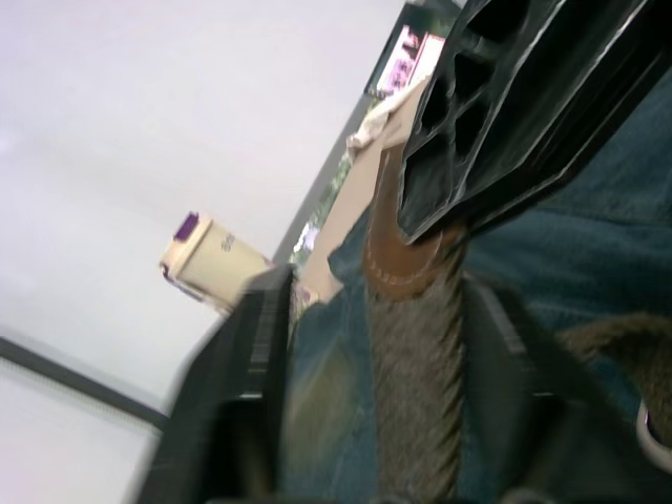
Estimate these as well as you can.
### i need the depth for the belt at (412, 368)
(in cm) Answer in JSON.
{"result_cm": 8.9}

### How much farther from the viewer is point (146, 356) than point (625, 248) (cm)? Answer in JSON.
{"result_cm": 53.0}

### Compared with point (455, 86), is point (572, 227) closer to the camera? Answer in JSON.
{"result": false}

### Checking: how far is point (249, 212) from my camera right now (cm)? Answer in JSON.
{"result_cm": 85.4}

### Can you tell how far point (575, 99) is from the camera (cm)? Answer in JSON.
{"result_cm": 6.2}

### What's the depth of point (369, 149) in this frame (cm)? Answer in JSON.
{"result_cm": 73.2}

### Compute the norm of the vector from point (572, 227) to the belt at (412, 368). (in cm) Answer in JSON.
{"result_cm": 16.9}

